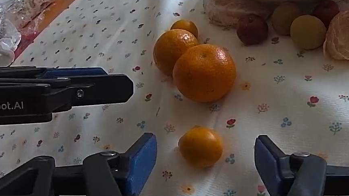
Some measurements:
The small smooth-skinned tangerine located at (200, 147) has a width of 0.026 m.
